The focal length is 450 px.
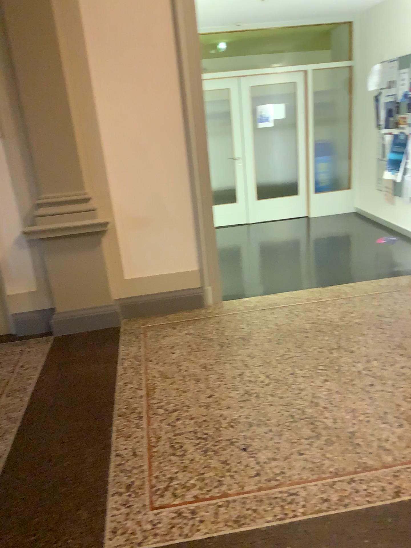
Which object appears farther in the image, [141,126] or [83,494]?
[141,126]

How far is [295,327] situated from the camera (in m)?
3.44

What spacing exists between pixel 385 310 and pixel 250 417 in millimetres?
1668

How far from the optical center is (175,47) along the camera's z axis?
3381 mm

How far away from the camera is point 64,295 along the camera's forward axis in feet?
12.2

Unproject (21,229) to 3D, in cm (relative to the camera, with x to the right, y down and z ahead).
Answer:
(-145, -31, 360)

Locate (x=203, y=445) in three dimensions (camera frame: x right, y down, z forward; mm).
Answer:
(-6, 887, 2270)

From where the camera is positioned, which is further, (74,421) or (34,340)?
(34,340)

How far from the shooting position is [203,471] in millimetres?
2102

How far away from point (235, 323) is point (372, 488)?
5.99 feet

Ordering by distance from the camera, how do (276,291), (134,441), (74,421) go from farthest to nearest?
(276,291) → (74,421) → (134,441)

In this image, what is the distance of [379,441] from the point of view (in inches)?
86.1

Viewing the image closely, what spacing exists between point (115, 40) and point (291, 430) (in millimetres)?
2902

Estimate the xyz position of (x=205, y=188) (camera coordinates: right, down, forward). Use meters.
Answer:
(0.01, -0.67, 3.80)

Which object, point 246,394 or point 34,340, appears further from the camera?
point 34,340

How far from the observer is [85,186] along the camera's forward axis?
3582 mm

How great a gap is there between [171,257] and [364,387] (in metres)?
1.91

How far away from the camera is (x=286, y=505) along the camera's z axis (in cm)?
188

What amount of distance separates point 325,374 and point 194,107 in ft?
7.21

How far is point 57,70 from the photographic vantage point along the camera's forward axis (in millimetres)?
3299

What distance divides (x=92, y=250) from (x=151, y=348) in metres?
0.97

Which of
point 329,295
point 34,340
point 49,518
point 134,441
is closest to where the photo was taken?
point 49,518

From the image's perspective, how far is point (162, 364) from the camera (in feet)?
10.2
